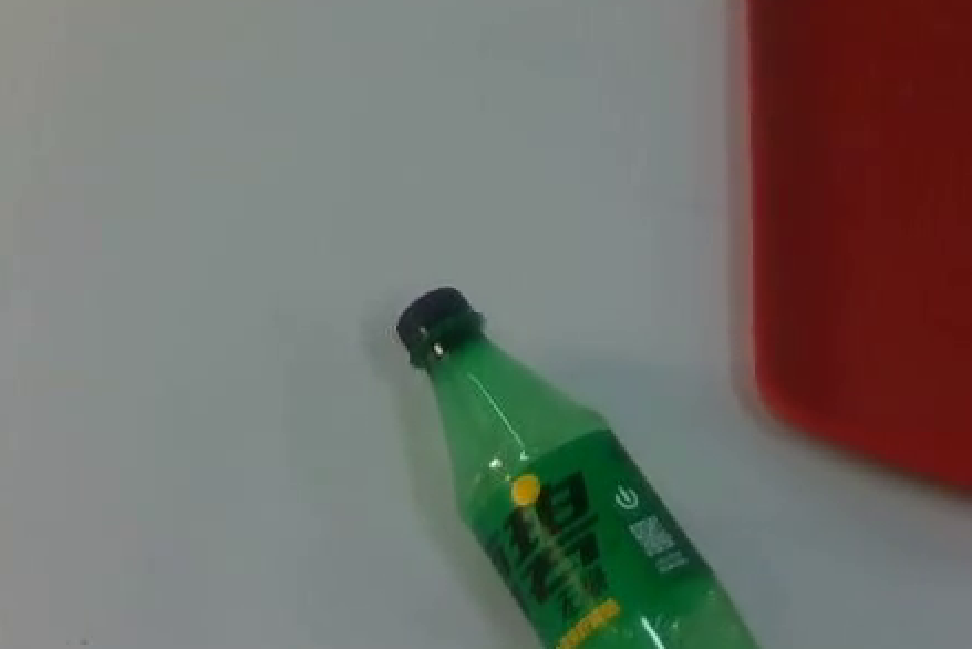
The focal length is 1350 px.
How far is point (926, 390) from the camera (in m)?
0.55
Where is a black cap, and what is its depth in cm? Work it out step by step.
Pixel: (439, 317)
Opposite edges: (402, 342), (469, 302)
Apparent size = sqrt((469 - 402)^2 + (342 - 302)^2) = 78 px
Real size ≈ 2.9 cm
Depth = focal length * real size / apparent size = 1350 * 2.9 / 78 = 50.2 cm
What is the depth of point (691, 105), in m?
0.62
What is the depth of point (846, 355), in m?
0.56
